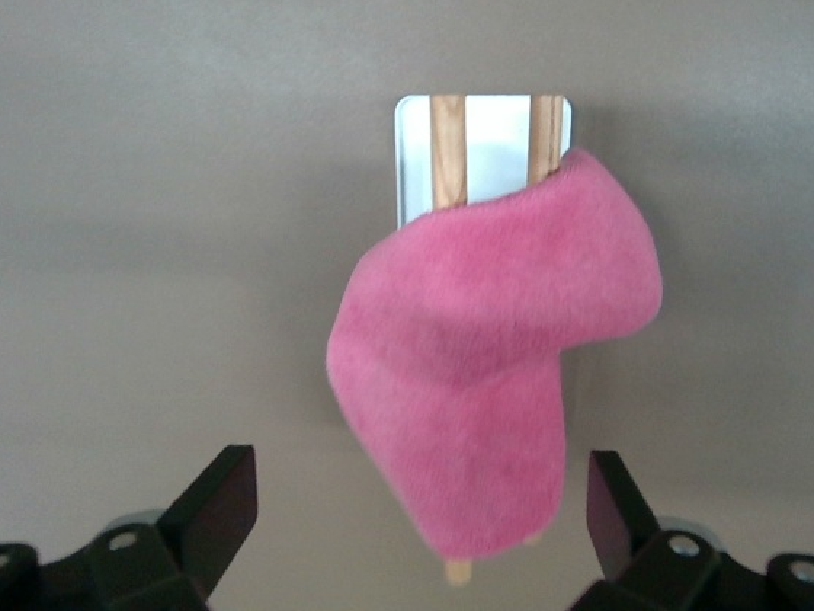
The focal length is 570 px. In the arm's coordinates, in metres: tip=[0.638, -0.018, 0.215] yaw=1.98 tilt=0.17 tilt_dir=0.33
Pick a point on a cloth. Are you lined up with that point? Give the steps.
Cloth: at (499, 349)
Where the gripper would land: (438, 359)
Offset right in the picture ≈ 0.027 m
Offset up in the picture ≈ 0.005 m
Picture right, in the arm's axes = (cos(yaw), sin(yaw)) = (cos(1.98), sin(1.98)) = (-0.398, 0.917)
Picture up, in the arm's axes = (-sin(yaw), cos(yaw)) = (-0.917, -0.398)
Move = offset right × picture right + offset up × picture up = 0.027 × (-0.398, 0.917) + 0.005 × (-0.917, -0.398) = (-0.015, 0.023) m
Goal = tip + move = (0.638, -0.018) + (-0.015, 0.023) = (0.623, 0.005) m
Distance to move = √((-0.015)² + 0.023²) = 0.027 m
Lined up (within 0.02 m)? 0.027 ≥ 0.02, so no
